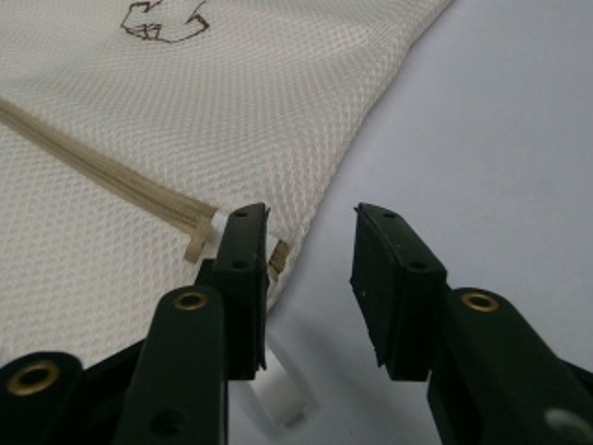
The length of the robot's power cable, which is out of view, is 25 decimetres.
What distance is the white label tag near (282, 397) from the camera at? Use a full sentence.
The distance between the lens and the white label tag near (282, 397) is 0.116 m.
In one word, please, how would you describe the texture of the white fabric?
Mesh
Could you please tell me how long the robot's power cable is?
The robot's power cable is 25 decimetres long.
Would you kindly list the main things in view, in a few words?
White zippered bag, black gripper, pale surface.
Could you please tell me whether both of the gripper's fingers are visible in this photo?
Yes, both are visible.
Tell me if point (377, 117) is nearer to the camera than 0.35 m. Return a boolean.
true
From the camera, how far is point (50, 52)? Use a full sentence.
The estimated depth of point (50, 52) from the camera is 0.222 m.
